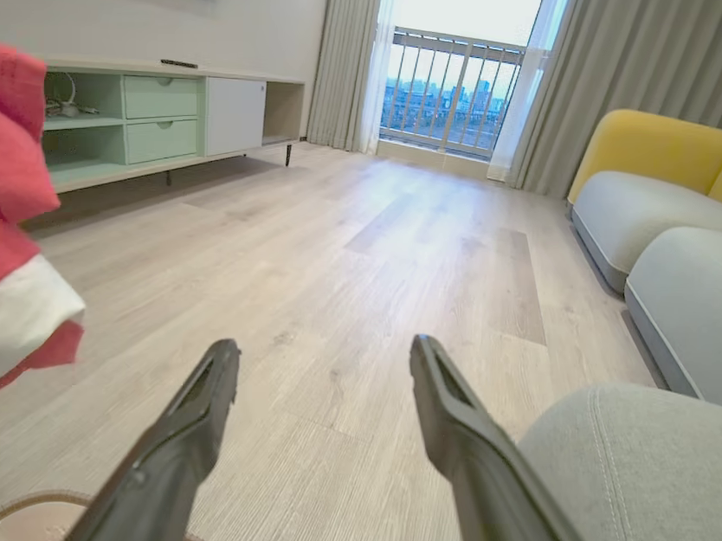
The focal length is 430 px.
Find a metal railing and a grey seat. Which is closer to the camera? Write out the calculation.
Metal railing: at (442, 109), depth ≈ 367.3 cm
Grey seat: at (715, 503), depth ≈ 29.6 cm
Compare the depths: 29.6 < 367.3
Closer to the camera: grey seat
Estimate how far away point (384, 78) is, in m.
3.554
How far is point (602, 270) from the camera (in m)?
1.708
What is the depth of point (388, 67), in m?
3.555
